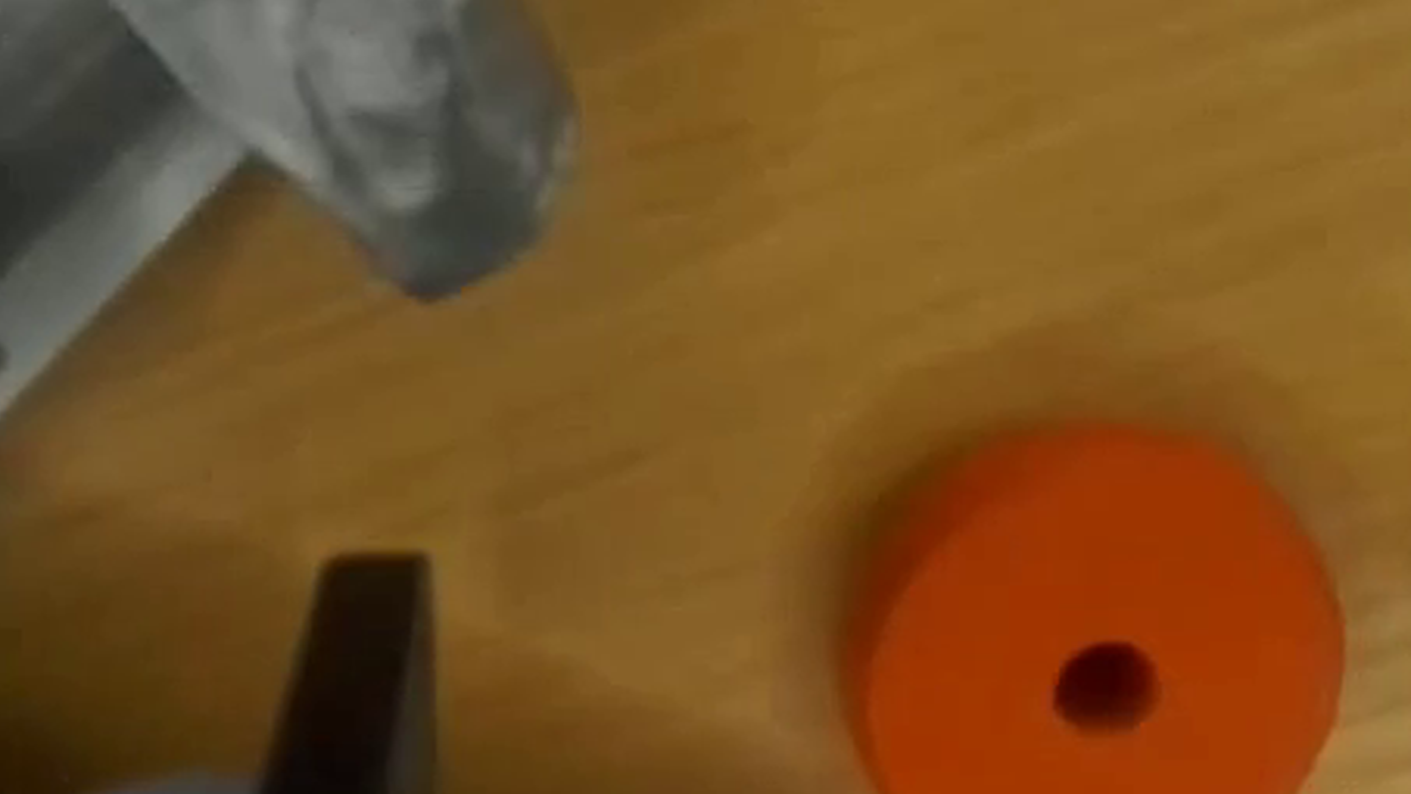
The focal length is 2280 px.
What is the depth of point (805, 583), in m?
0.176
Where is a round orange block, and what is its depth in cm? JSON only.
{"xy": [1101, 618], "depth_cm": 16.6}
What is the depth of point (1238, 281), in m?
0.169
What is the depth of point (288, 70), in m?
0.134
